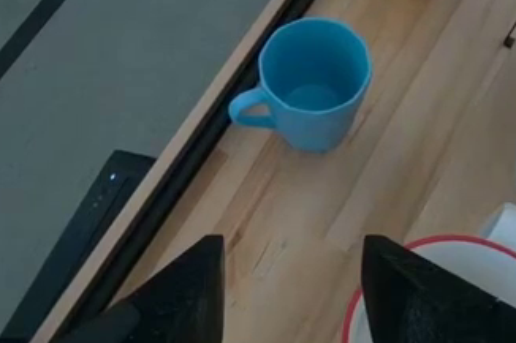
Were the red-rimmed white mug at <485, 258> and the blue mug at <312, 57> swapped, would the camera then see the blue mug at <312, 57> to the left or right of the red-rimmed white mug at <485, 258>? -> right
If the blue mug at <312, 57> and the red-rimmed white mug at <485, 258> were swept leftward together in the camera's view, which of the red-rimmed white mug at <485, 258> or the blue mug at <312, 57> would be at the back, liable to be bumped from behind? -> the red-rimmed white mug
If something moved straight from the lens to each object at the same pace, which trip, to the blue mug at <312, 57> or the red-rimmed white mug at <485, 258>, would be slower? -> the blue mug
